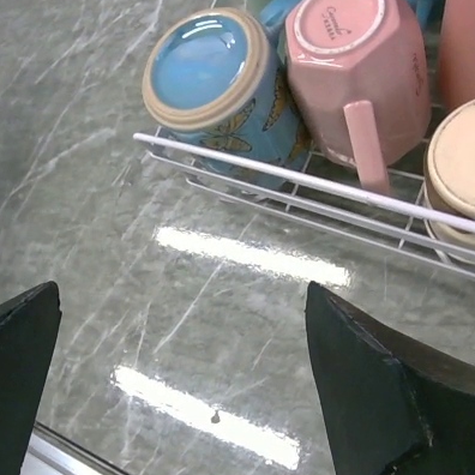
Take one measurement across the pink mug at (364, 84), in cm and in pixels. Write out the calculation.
Physical size ≈ 7.9 cm
Edge pixels: (292, 91), (427, 78)
Size in the image = sqrt((427 - 292)^2 + (91 - 78)^2) = 136 px
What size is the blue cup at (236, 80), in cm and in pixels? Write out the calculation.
Physical size ≈ 9.2 cm
Edge pixels: (149, 59), (291, 94)
Size in the image = sqrt((291 - 149)^2 + (94 - 59)^2) = 146 px
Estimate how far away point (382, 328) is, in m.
0.106
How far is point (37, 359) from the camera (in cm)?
13.2
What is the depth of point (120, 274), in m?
0.465
